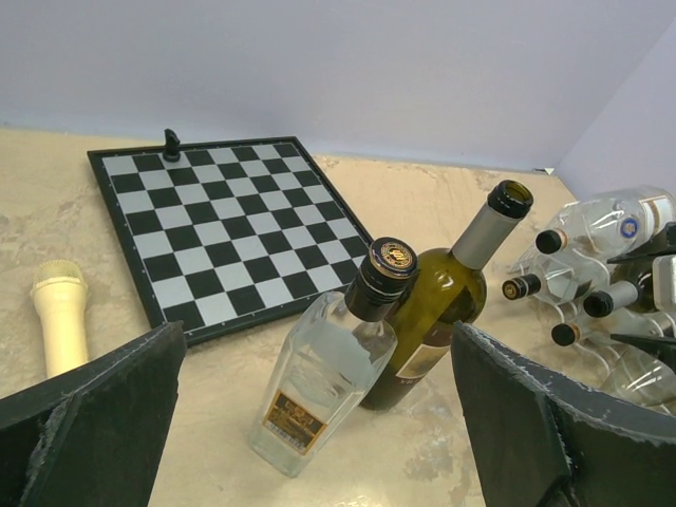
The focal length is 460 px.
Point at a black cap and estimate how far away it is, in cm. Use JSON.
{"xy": [520, 287], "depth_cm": 61.4}
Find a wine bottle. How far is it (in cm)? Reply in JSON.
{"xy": [442, 301], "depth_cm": 36.2}
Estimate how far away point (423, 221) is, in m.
0.745
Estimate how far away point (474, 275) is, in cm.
36.3
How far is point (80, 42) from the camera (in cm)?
57.4
